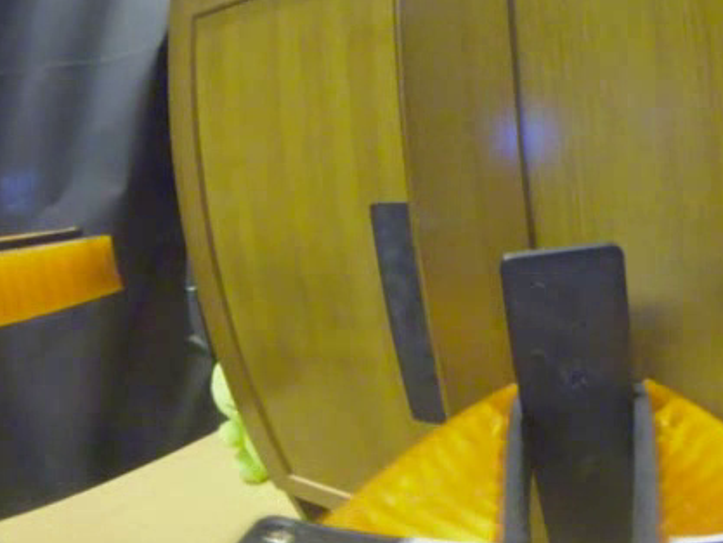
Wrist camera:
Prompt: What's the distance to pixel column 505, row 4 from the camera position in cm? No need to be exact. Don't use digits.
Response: Fourteen centimetres.

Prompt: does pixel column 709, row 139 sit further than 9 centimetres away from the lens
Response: Yes.

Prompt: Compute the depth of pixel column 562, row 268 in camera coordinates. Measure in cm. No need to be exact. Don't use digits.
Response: Thirteen centimetres.

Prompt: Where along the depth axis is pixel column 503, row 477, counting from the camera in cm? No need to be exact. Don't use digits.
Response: Eleven centimetres.

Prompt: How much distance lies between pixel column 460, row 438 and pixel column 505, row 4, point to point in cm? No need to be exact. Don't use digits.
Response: Thirteen centimetres.

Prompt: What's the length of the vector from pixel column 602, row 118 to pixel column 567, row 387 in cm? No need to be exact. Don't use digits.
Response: Nine centimetres.

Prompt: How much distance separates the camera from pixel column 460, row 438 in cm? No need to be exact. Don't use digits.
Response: Fourteen centimetres.

